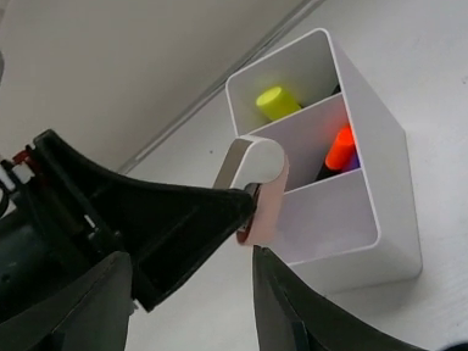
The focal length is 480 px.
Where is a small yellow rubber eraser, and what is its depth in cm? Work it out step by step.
Pixel: (274, 102)
Edge pixels: (264, 114), (290, 93)
Apparent size = sqrt((290 - 264)**2 + (114 - 93)**2) = 33 px
Physical size ~ 2.6 cm
Depth = focal length * physical size / apparent size = 480 * 2.6 / 33 = 37.8 cm
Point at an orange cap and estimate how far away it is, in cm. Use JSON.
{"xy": [343, 148], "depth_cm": 35.0}
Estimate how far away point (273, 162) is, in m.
0.276
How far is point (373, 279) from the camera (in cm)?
36.5
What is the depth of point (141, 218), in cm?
23.9
